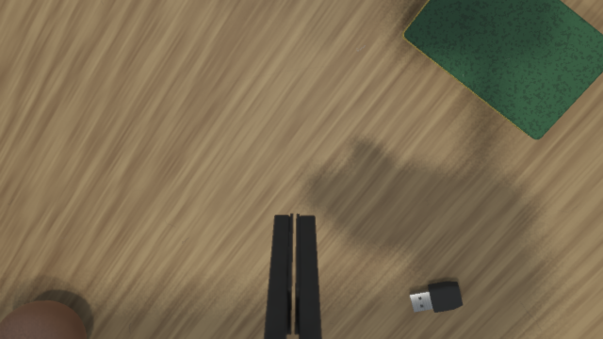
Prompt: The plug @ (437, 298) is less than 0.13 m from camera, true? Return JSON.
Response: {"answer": false}

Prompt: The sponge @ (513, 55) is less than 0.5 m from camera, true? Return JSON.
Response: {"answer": true}

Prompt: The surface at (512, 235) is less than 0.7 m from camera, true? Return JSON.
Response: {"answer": true}

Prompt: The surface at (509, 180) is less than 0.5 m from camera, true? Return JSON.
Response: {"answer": true}

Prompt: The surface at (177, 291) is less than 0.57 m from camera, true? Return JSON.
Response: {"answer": true}

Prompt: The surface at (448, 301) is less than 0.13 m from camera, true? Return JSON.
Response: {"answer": false}

